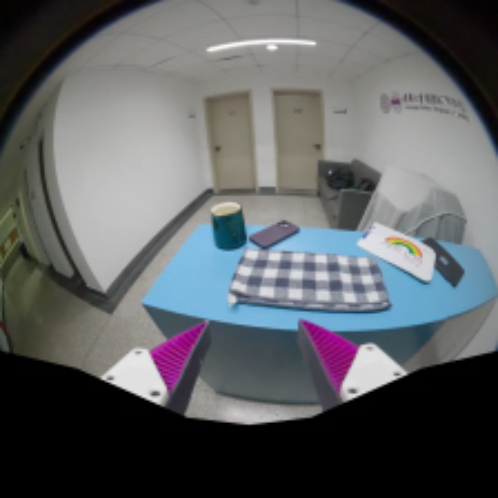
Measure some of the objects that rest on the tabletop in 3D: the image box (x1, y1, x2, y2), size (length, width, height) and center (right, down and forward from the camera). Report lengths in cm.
- checkered cloth: [229, 249, 391, 311]; [37.0, 18.0, 2.2]; [15.2, 7.2, 44.0] cm

